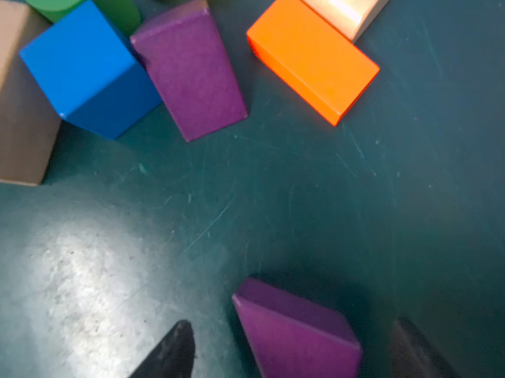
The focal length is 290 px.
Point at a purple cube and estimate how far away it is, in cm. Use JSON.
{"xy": [179, 45], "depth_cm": 10.4}
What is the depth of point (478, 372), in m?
0.11
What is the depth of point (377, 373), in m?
0.11
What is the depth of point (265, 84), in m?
0.13
